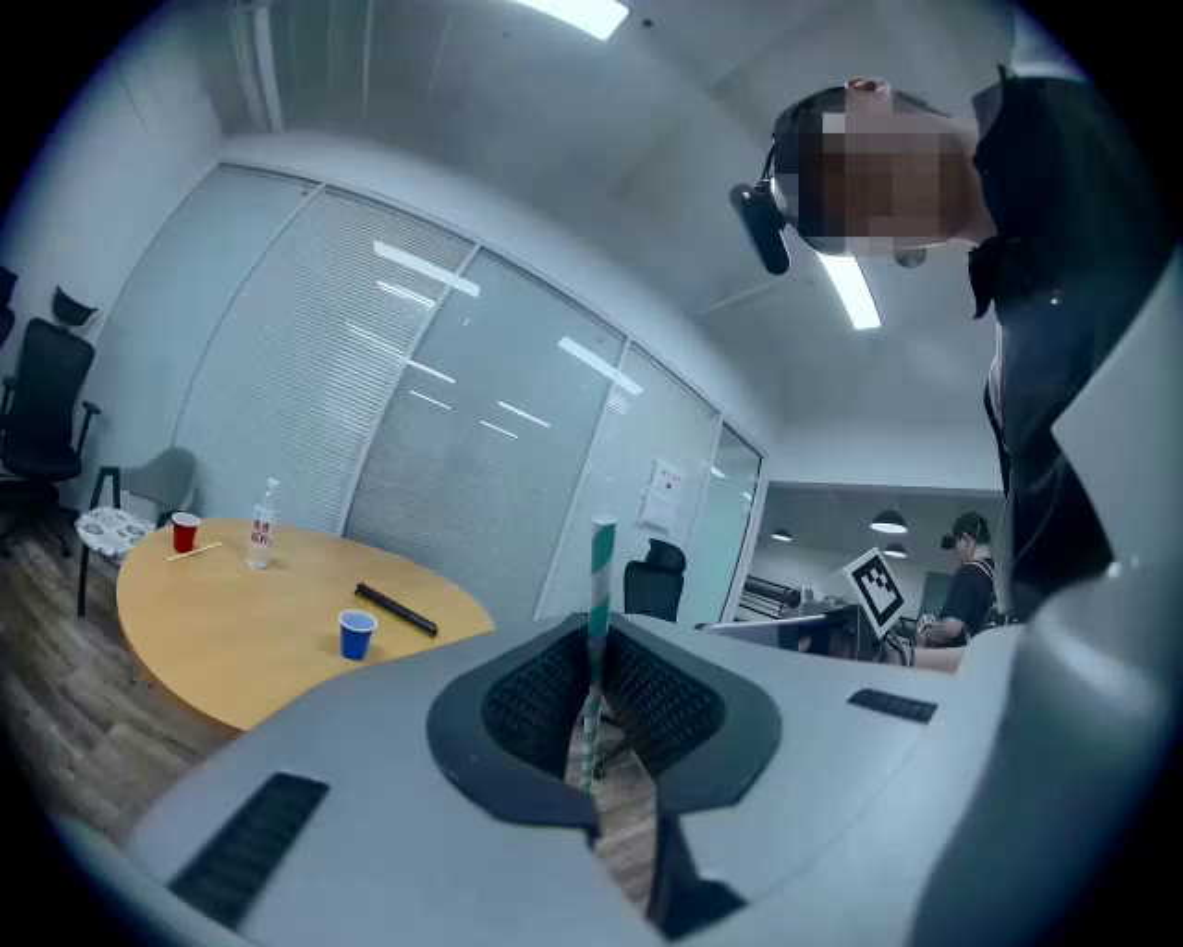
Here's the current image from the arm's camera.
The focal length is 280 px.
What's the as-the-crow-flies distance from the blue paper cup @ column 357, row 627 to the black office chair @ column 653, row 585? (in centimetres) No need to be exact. I get 133 centimetres.
